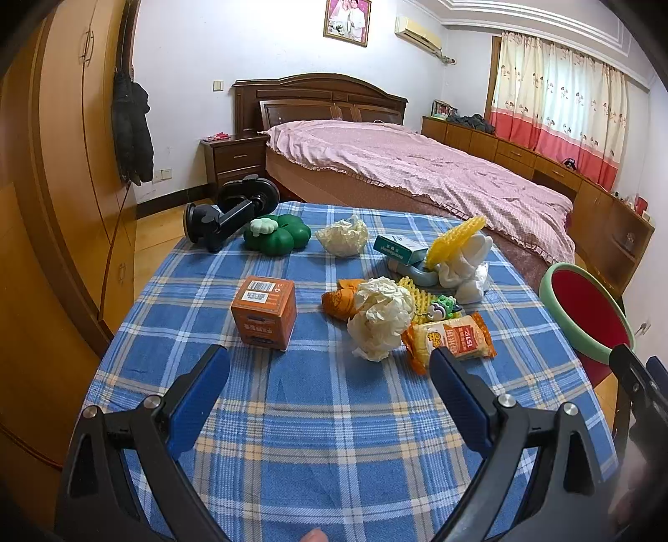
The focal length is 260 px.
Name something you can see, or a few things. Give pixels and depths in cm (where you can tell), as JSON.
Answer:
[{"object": "pink-covered bed", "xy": [417, 171], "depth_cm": 102.7}, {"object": "green clover toy", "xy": [277, 233], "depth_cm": 33.4}, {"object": "green-white carton", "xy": [398, 247], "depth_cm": 29.3}, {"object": "orange snack packet", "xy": [452, 340], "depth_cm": 20.9}, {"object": "wooden wardrobe", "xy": [62, 166]}, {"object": "orange box", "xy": [264, 313], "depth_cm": 19.5}]

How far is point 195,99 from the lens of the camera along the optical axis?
4.607 ft

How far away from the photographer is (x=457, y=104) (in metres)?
2.764

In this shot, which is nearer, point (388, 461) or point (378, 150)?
point (388, 461)

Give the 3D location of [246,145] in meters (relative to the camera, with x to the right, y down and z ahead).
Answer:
(-0.602, -0.933, 1.590)

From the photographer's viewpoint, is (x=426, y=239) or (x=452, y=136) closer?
(x=426, y=239)

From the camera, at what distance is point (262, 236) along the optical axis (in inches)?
12.96

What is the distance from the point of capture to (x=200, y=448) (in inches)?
5.51

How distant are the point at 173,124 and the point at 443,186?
1.892 metres

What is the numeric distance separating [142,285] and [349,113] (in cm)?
231.8

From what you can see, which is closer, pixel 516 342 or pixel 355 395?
pixel 355 395

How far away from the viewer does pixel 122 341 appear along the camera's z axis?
0.656 feet

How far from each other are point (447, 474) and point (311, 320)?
0.630 feet

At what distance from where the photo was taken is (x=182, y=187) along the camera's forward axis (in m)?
1.756

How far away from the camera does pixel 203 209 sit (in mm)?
331

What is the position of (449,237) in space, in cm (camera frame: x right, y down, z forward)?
(14.0, -4.6, 27.8)

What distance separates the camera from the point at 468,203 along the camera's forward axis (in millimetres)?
812

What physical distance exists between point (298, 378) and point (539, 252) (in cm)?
81.0
